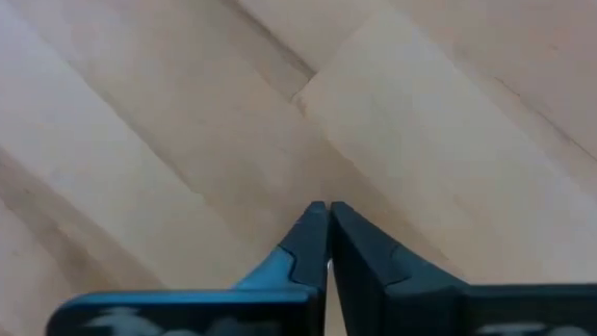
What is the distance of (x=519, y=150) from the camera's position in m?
0.107

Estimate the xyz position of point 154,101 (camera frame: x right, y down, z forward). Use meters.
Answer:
(-0.051, -0.024, 0.119)

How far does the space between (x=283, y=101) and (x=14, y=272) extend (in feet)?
0.405

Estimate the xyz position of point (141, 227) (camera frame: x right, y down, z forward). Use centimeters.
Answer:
(-5.7, 2.2, 12.4)

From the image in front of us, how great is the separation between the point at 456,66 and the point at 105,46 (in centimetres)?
12.1

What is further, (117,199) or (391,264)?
(117,199)

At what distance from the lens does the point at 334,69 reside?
11.1cm

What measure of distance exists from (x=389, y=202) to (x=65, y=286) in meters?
0.125

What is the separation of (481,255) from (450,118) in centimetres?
4.7

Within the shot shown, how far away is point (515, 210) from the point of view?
10.9 centimetres

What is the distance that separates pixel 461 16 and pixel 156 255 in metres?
0.133

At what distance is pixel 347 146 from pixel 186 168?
0.187 feet

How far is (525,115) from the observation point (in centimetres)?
10.6

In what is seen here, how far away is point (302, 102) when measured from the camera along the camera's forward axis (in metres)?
0.113

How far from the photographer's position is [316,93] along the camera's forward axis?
11.3 centimetres

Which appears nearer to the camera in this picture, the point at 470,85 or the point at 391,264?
the point at 391,264

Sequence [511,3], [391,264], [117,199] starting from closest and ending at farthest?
[391,264] < [511,3] < [117,199]

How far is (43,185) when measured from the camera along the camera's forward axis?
0.126 m

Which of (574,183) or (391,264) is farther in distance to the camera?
(574,183)

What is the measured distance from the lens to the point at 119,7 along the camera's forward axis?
0.385ft

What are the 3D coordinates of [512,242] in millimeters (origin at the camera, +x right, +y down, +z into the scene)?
(70, 25, 110)

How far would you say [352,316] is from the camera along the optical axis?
82 millimetres

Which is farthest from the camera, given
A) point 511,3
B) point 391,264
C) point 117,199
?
point 117,199
